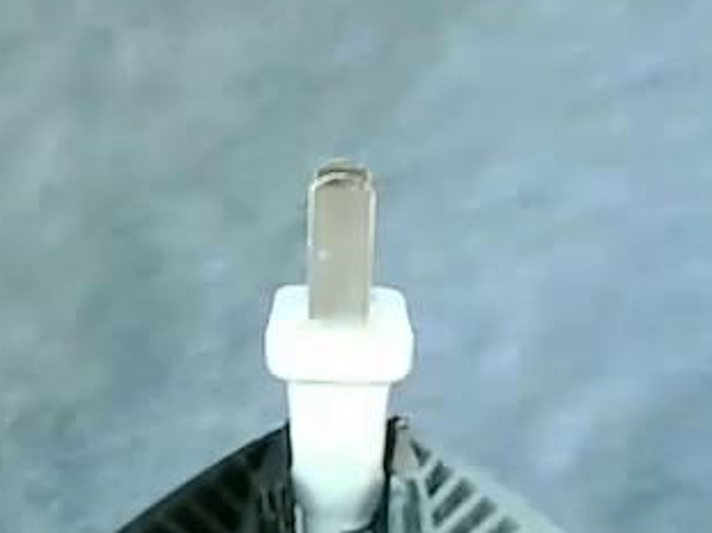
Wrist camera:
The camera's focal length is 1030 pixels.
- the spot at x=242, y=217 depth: 17.4cm
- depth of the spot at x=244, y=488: 11.7cm
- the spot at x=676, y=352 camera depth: 16.4cm
